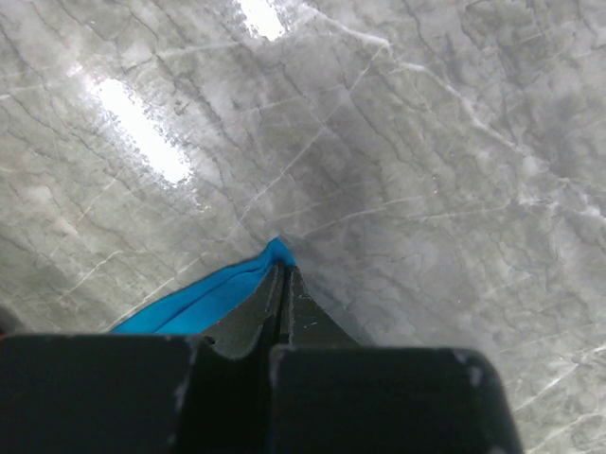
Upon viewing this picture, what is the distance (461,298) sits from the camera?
0.537ft

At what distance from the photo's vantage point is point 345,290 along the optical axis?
0.521ft

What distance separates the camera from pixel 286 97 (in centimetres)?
12.8

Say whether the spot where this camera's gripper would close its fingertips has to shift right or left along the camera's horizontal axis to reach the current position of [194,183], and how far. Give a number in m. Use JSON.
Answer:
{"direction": "left", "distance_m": 0.034}

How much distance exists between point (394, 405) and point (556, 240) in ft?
0.522

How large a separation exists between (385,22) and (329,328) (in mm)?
100

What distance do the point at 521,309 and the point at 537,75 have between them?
3.94 inches

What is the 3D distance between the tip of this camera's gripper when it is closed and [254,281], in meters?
0.015

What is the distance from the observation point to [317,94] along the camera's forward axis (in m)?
0.128

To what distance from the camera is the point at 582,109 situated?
13.3cm

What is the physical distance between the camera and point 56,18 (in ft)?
0.382

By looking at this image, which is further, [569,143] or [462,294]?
[462,294]

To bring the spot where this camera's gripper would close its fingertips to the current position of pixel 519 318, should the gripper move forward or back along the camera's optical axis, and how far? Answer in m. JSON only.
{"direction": "forward", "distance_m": 0.019}

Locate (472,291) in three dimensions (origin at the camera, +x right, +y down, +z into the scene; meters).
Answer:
(0.075, 0.027, 0.162)

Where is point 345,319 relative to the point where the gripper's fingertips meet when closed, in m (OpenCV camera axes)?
(0.025, 0.022, 0.015)

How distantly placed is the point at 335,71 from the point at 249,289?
0.091m

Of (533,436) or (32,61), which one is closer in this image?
(32,61)

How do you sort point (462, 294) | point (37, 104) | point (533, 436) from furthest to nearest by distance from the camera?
point (533, 436)
point (462, 294)
point (37, 104)

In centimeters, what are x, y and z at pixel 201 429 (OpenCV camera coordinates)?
(-1.1, 2.2, 4.0)

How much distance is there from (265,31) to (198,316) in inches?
4.49

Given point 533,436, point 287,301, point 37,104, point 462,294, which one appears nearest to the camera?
point 287,301

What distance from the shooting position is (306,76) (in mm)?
126

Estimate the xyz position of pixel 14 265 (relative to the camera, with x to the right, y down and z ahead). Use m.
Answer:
(-0.117, 0.015, 0.149)

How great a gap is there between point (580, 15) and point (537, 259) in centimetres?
9.1

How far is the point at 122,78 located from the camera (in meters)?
0.124

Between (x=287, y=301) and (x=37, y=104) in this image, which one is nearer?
(x=287, y=301)

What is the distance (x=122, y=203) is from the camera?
141 mm
